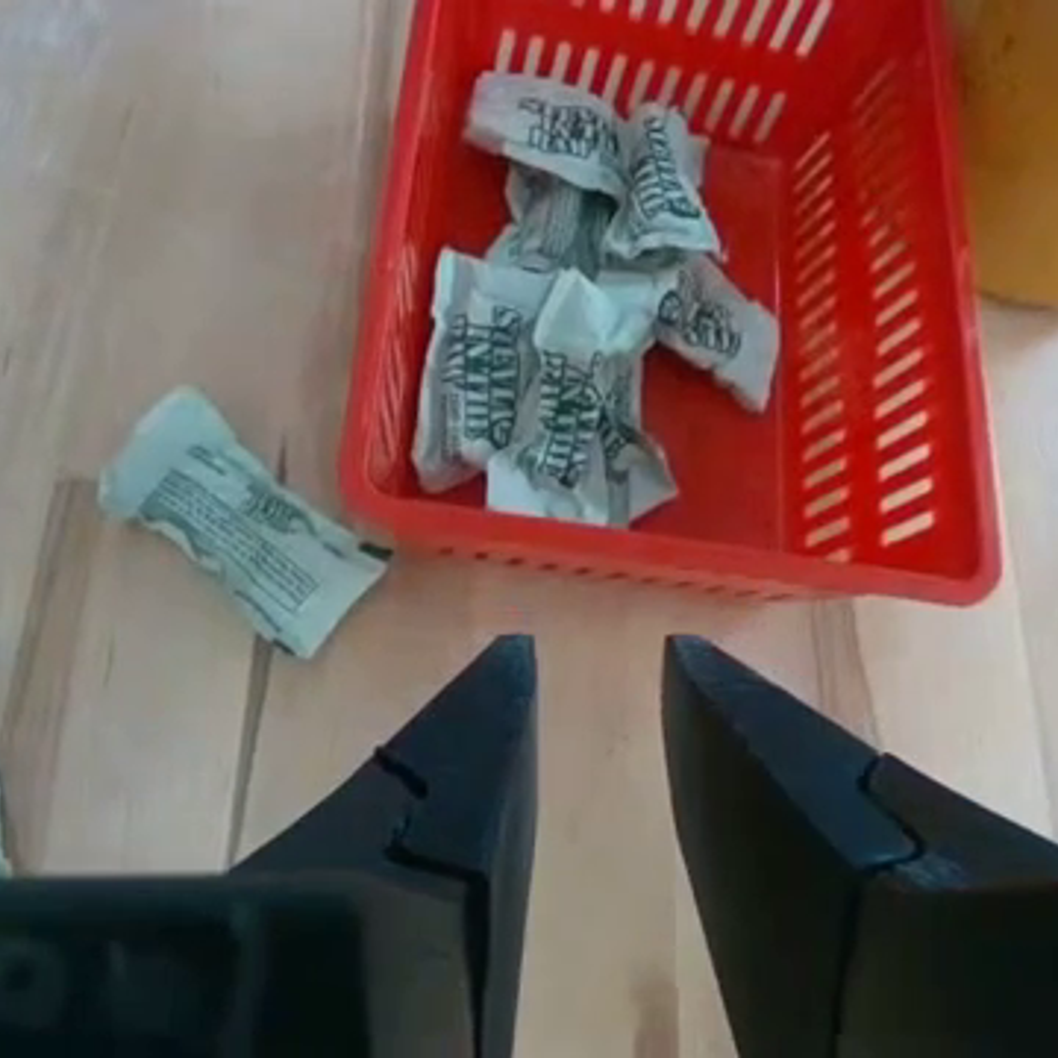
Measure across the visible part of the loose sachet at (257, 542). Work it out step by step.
Real span ≈ 5.8 cm
Edge pixels: (132, 432), (342, 616)
Span in pixels = √((342 - 132)² + (616 - 432)²) = 279 px
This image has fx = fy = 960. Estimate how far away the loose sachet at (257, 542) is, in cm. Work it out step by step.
Depth = focal length × real span / span in pixels = 960 × 5.8 / 279 = 20.0 cm
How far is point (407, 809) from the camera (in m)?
0.066
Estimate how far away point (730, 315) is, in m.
0.224
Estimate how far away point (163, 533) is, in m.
0.188
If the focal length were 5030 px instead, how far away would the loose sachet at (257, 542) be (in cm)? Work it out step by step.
Depth = focal length × real span / span in pixels = 5030 × 5.8 / 279 = 104.6 cm
